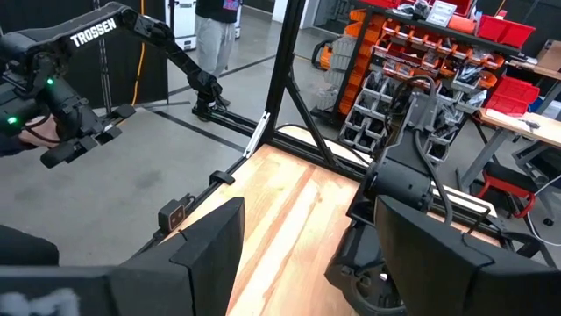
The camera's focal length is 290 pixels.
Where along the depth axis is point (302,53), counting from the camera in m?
about 4.90 metres
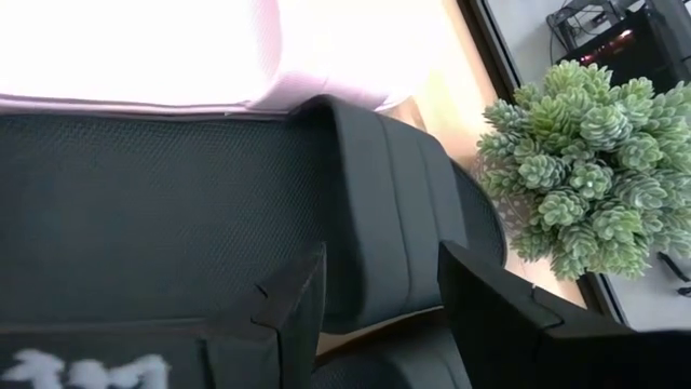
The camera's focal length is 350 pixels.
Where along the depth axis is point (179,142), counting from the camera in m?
about 0.13 metres
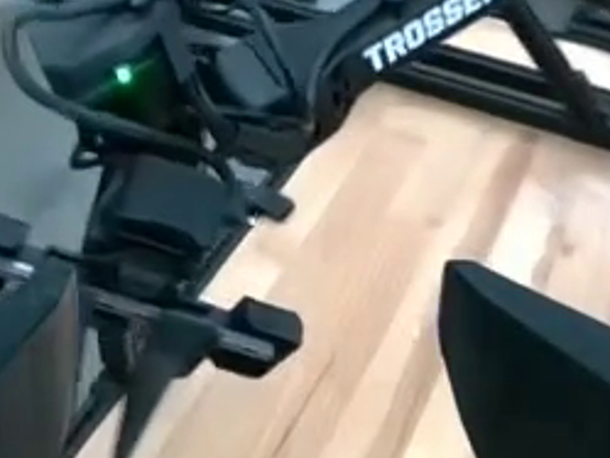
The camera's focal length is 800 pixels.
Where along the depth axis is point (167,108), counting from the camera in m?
about 0.40 metres
